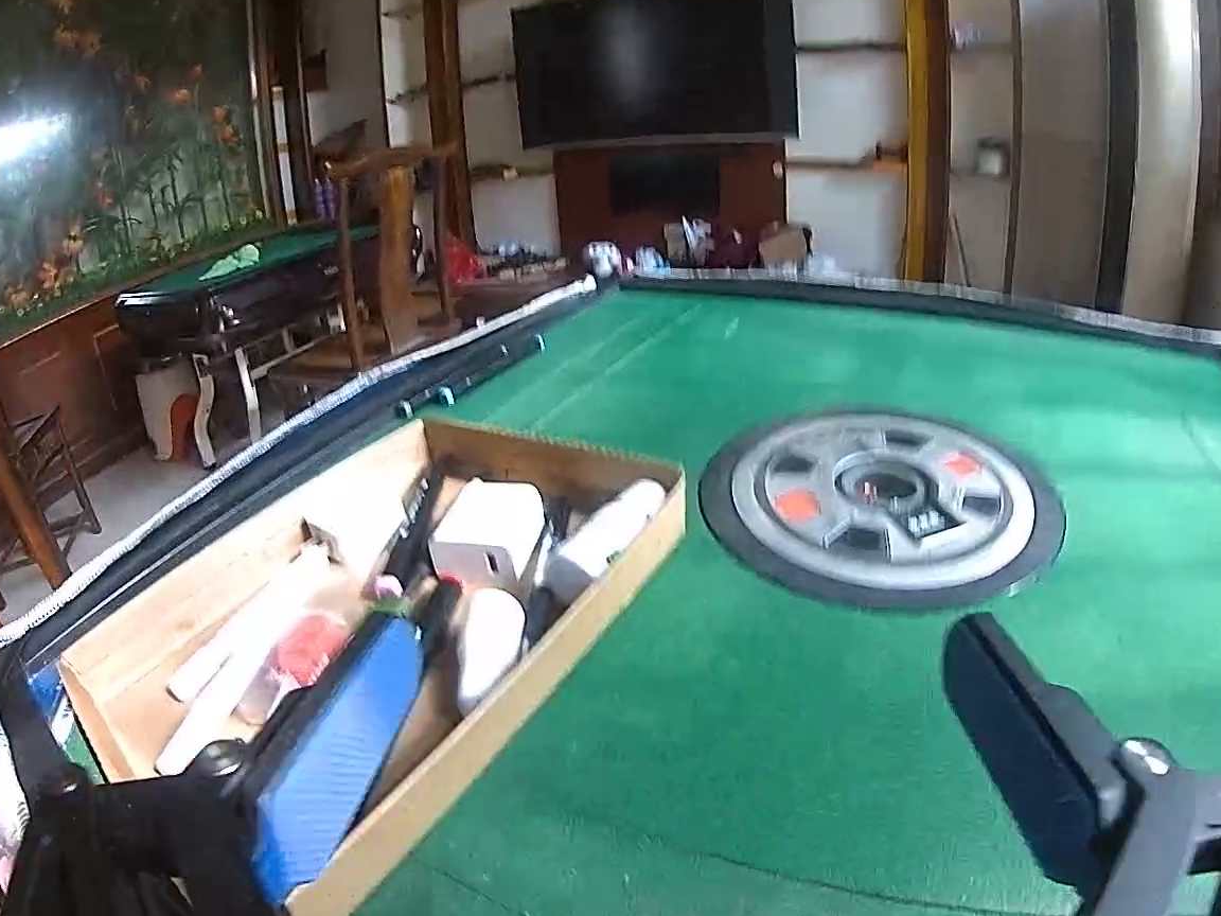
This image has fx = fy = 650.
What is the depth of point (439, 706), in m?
0.242
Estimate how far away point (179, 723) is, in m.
0.213
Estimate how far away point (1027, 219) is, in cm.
203.3
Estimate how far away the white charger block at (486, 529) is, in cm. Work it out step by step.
Physical span ≈ 5.3 cm
Edges: (443, 519), (541, 542)
Apparent span = √((541 - 443)² + (542 - 519)²) = 101 px
Distance from the camera = focal length × physical span / apparent span = 650 × 5.3 / 101 = 34.1 cm
